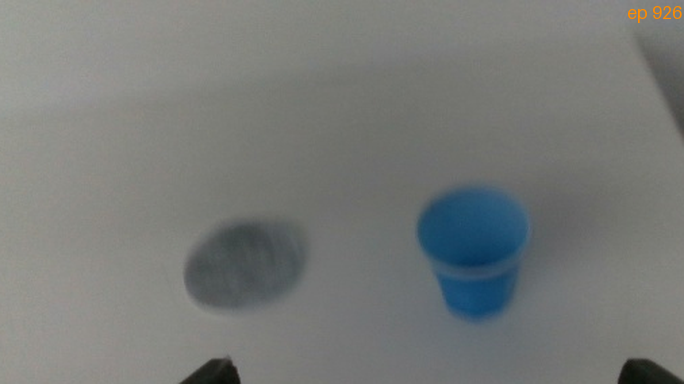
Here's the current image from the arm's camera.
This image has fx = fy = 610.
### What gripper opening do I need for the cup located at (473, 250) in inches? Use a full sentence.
The width across the cup located at (473, 250) works out to 2.5 inches.

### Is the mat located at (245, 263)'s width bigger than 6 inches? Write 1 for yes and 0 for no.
0

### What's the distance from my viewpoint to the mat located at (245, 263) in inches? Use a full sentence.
The depth of the mat located at (245, 263) is 18.4 inches.

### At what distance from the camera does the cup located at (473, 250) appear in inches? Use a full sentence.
The camera is separated from the cup located at (473, 250) by 16.0 inches.

